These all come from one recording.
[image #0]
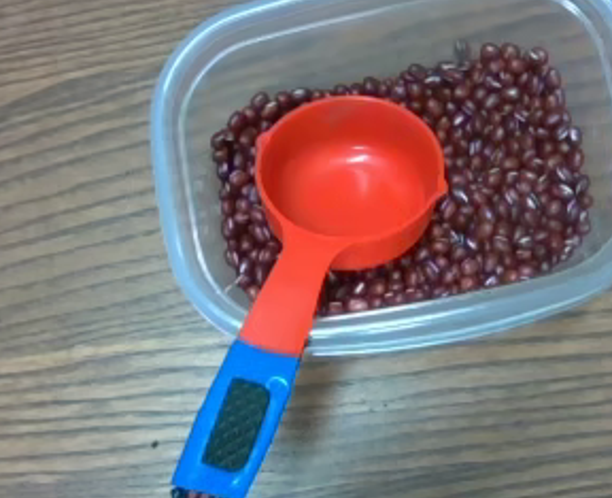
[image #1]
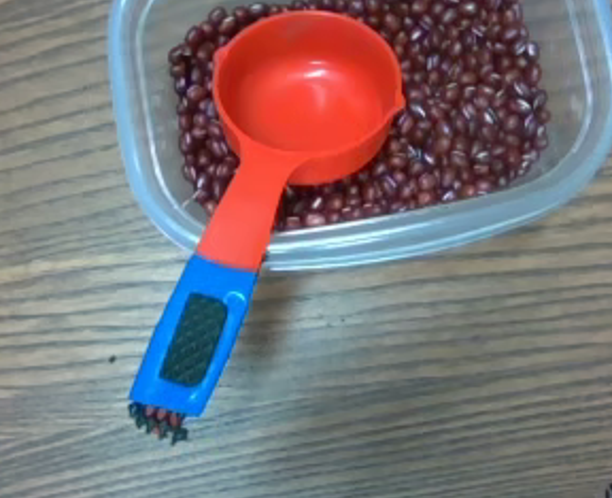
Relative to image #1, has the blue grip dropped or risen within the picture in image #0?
dropped

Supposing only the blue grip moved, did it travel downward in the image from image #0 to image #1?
no

